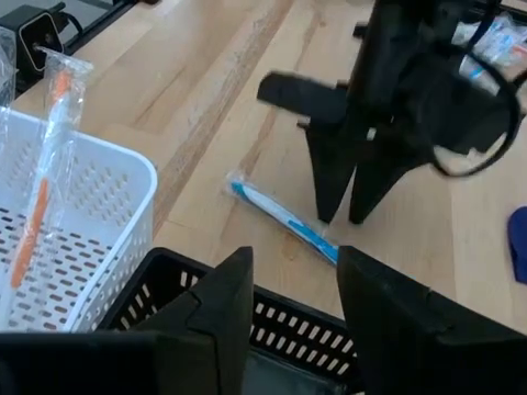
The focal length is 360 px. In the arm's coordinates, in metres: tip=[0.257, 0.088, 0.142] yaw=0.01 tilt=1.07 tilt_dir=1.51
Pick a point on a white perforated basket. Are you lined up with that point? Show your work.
White perforated basket: at (115, 219)
Where the gripper would land if lowered vertically: (246, 377)
Gap right in the image ≈ -0.097 m
Gap up in the image ≈ 0.092 m
Image right, in the arm's axes = (cos(yaw), sin(yaw)) = (cos(0.01), sin(0.01)) = (1.000, 0.010)
Image up, in the arm's axes = (-sin(yaw), cos(yaw)) = (-0.010, 1.000)
Move = gap right × image right + gap up × image up = -0.097 × (1.000, 0.010) + 0.092 × (-0.010, 1.000) = (-0.098, 0.091) m
Goal = tip + move = (0.257, 0.088) + (-0.098, 0.091) = (0.159, 0.179) m
Distance to move = √((-0.098)² + 0.091²) = 0.134 m
Lined up (within 0.02 m)? 0.134 ≥ 0.02, so no
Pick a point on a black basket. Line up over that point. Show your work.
Black basket: at (269, 318)
Where the gripper would land if lowered vertically: (246, 377)
Gap right in the image ≈ 0.009 m
Gap up in the image ≈ 0.025 m
Image right, in the arm's axes = (cos(yaw), sin(yaw)) = (cos(0.01), sin(0.01)) = (1.000, 0.010)
Image up, in the arm's axes = (-sin(yaw), cos(yaw)) = (-0.010, 1.000)
Move = gap right × image right + gap up × image up = 0.009 × (1.000, 0.010) + 0.025 × (-0.010, 1.000) = (0.009, 0.025) m
Goal = tip + move = (0.257, 0.088) + (0.009, 0.025) = (0.266, 0.113) m
Distance to move = √(0.009² + 0.025²) = 0.027 m
Lined up to begin with (within 0.02 m)? 0.027 ≥ 0.02, so no
